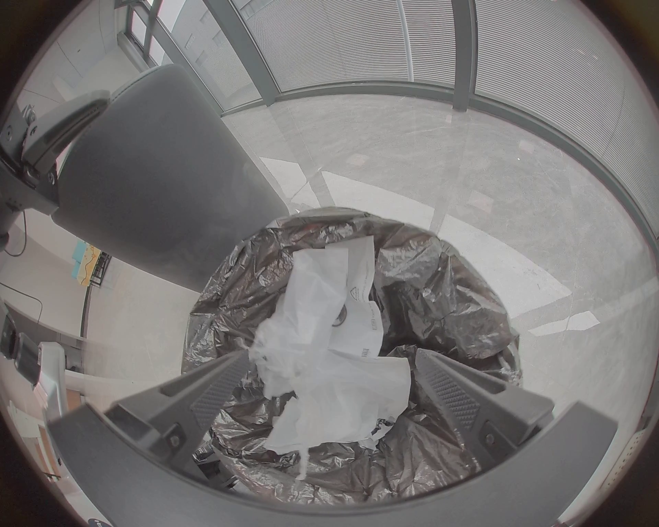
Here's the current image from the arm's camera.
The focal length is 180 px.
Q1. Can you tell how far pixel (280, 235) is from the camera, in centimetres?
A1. 13.2 centimetres.

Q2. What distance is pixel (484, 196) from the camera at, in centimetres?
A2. 35.0 centimetres.

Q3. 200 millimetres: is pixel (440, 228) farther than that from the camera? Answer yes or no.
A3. Yes.

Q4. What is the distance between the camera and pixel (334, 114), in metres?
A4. 0.745 metres.

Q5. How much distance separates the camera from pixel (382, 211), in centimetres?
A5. 42.3 centimetres.

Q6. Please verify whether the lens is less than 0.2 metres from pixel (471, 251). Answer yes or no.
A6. No.

